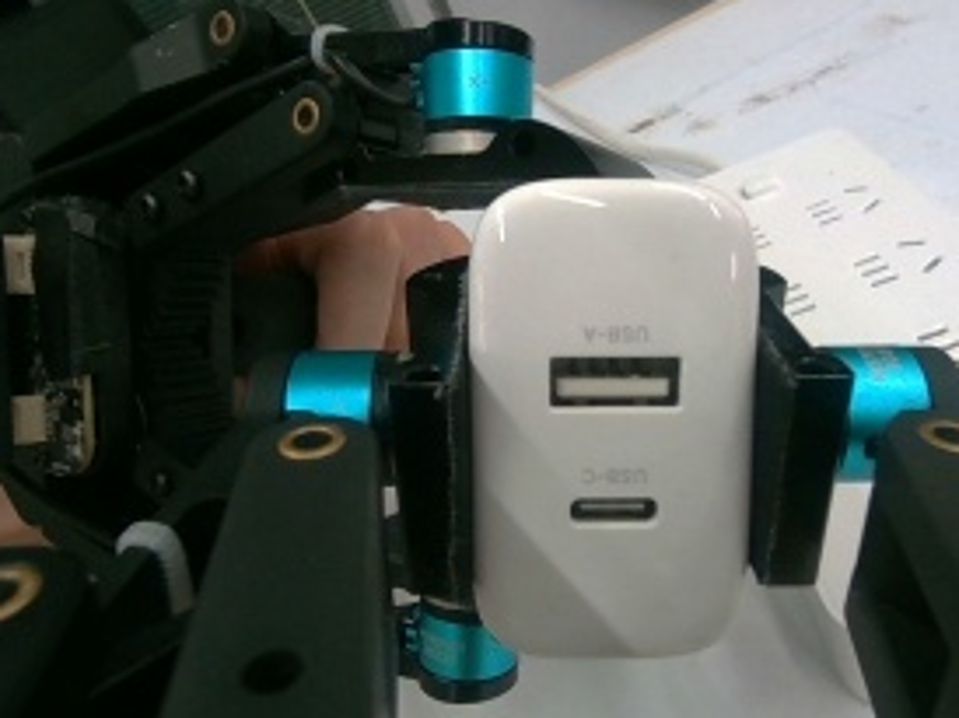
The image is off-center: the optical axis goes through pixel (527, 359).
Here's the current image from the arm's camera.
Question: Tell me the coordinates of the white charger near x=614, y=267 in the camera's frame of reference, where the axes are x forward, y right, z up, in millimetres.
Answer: (86, 10, 10)

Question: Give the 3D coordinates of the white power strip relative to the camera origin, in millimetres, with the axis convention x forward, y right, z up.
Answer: (232, 110, 28)

